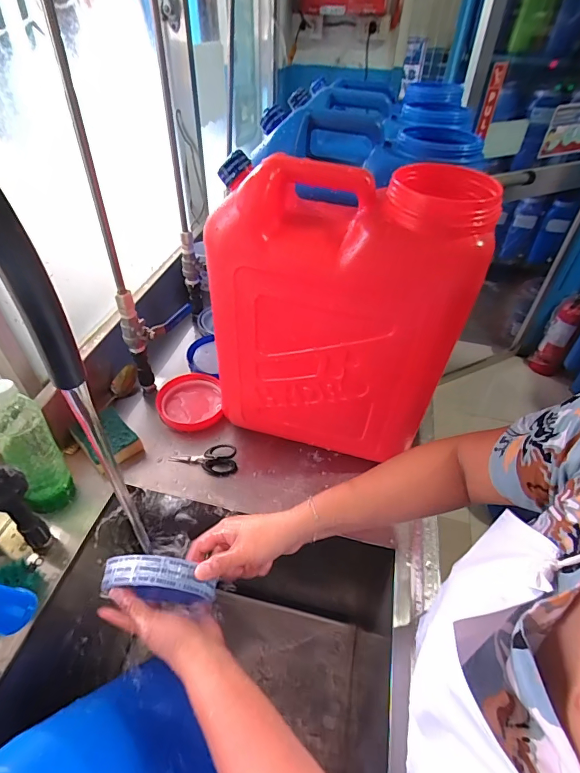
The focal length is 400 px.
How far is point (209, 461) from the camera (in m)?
0.640
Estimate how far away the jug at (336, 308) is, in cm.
55.0
